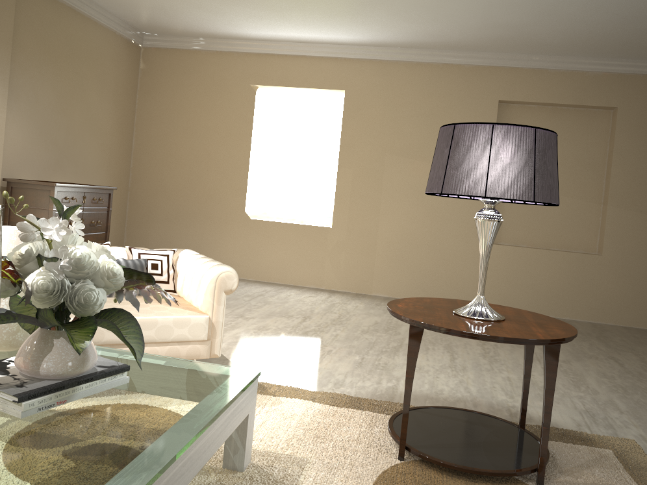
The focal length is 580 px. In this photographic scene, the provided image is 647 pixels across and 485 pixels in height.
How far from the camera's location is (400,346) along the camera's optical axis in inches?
144

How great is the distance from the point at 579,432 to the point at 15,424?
646 cm

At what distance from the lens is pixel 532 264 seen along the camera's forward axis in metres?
5.30

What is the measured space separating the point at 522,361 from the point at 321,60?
340 centimetres

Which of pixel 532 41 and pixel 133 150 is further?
pixel 133 150

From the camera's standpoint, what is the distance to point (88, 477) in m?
6.54

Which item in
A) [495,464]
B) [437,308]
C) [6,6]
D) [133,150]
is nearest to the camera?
[495,464]

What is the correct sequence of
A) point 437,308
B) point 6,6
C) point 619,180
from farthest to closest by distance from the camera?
point 619,180 → point 6,6 → point 437,308

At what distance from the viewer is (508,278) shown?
210 inches

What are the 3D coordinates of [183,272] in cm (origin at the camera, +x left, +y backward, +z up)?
(67, -276, -14)

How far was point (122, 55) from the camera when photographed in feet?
18.1

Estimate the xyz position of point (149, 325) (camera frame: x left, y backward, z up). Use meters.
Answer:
(0.70, -2.33, -0.33)

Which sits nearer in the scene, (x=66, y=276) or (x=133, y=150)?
(x=66, y=276)

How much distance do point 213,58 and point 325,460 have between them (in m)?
4.69

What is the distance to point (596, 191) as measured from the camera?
5.30m

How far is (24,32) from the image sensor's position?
4178mm

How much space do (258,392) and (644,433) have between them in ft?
5.54

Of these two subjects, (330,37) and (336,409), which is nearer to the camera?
(336,409)

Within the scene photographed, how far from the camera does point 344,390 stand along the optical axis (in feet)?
8.94

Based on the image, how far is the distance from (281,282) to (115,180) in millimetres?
1931

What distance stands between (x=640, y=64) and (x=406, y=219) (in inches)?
97.1

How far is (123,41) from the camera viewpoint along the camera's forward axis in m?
5.50

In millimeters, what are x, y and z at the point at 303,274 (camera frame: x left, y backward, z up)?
(195, -5683, -311)
